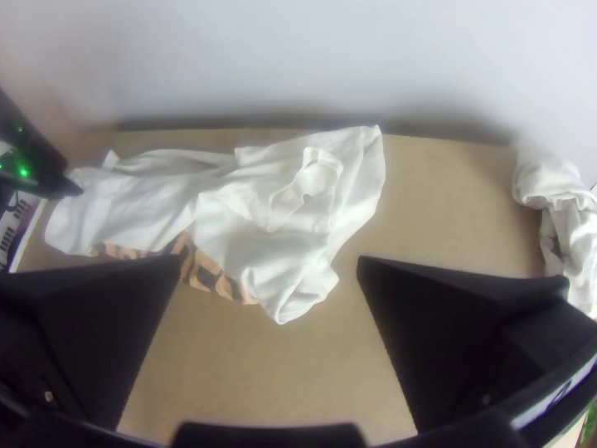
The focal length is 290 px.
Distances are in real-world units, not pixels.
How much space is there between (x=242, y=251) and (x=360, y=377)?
213mm

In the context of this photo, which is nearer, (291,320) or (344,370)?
(344,370)

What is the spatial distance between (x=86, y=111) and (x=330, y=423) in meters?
1.150

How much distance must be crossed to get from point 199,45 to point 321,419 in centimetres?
66.5

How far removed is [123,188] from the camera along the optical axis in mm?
434

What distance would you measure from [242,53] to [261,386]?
564 millimetres

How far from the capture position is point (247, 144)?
0.487 m

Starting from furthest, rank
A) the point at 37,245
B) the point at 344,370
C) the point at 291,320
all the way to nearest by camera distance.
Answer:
the point at 37,245
the point at 291,320
the point at 344,370

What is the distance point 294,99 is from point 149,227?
1.293 ft

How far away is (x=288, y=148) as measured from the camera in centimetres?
41.4

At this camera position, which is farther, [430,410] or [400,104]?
[400,104]

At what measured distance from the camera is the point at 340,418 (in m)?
0.269

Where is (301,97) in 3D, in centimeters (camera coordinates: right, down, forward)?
(1.0, -26.4, 55.8)

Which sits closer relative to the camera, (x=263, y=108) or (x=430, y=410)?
(x=430, y=410)

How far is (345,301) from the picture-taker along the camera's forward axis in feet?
1.096

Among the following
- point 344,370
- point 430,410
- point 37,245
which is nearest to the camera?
point 430,410

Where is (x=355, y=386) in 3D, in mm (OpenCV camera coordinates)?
(68, 187, 284)

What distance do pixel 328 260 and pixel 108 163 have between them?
494mm

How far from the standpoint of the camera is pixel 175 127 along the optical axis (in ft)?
2.461

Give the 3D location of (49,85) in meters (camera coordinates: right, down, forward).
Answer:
(-0.934, -0.496, 0.662)

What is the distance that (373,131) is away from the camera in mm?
417

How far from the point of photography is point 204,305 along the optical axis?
363 millimetres

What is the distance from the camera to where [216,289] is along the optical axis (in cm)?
36.9
